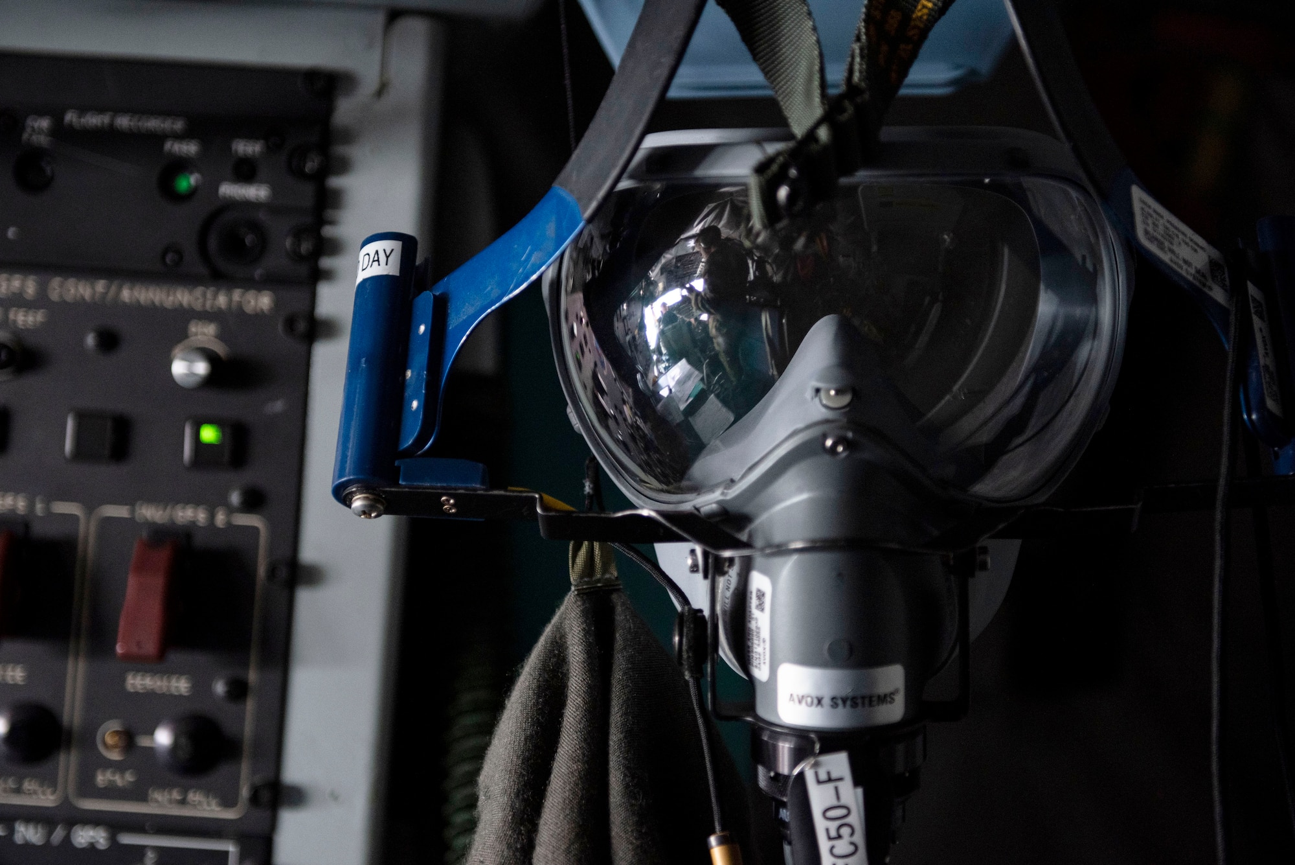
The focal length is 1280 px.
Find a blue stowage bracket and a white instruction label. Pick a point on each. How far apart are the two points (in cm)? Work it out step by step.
Blue stowage bracket: pixel (426, 347), depth: about 40.5 cm
White instruction label: pixel (840, 696), depth: about 36.3 cm
Offset across the image: about 16.1 cm
Depth offset = 40.5 - 36.3 = 4.2 cm
Straight-line distance = sqrt(offset across the image^2 + depth offset^2) = sqrt(16.1^2 + 4.2^2) = 16.6 cm
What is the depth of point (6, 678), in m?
0.456
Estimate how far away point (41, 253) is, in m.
0.474
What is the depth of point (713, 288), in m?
0.407
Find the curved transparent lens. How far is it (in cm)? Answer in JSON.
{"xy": [869, 263], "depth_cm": 40.1}
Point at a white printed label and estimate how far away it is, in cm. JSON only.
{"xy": [1265, 350], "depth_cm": 40.4}
